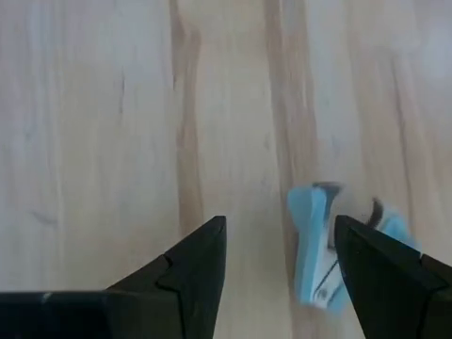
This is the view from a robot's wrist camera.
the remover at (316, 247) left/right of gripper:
right
